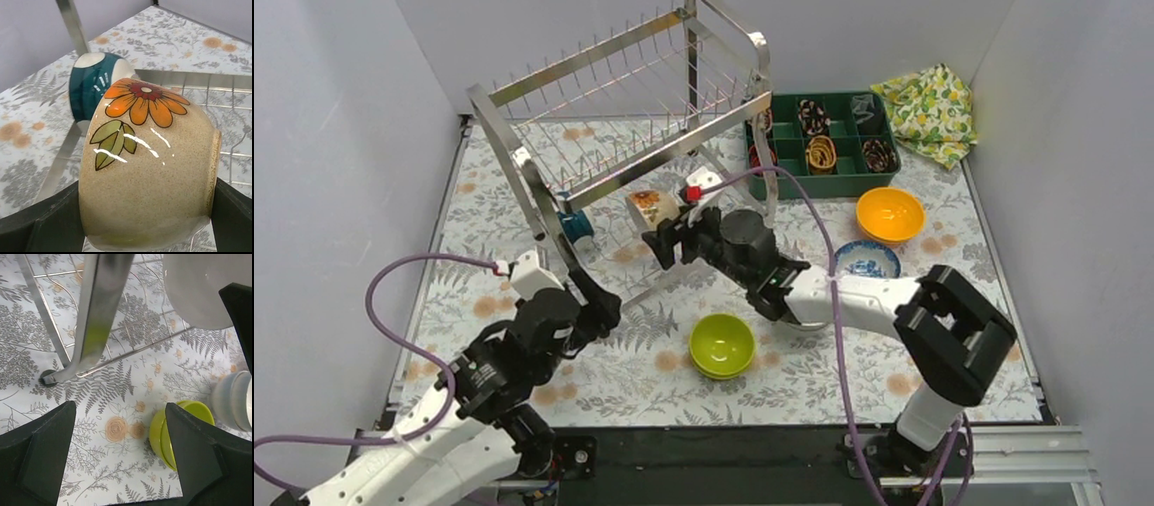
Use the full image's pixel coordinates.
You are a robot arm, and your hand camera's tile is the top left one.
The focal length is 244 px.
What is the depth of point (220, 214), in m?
0.123
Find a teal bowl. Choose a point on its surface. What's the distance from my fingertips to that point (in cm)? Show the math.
Where the fingertips would meet: pixel (150, 182), depth ≈ 14.9 cm
Teal bowl: pixel (94, 83), depth ≈ 27.5 cm
Forward = object depth - fingertip depth = 27.5 - 14.9 = 12.6 cm
Right of the fingertips ≈ -6.4 cm
Down from the fingertips ≈ -9.5 cm
Distance = √(forward² + right² + down²) = √(12.6² + (-6.4)² + (-9.5)²) = 17.0 cm
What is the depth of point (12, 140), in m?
0.428
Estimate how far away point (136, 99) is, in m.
0.128
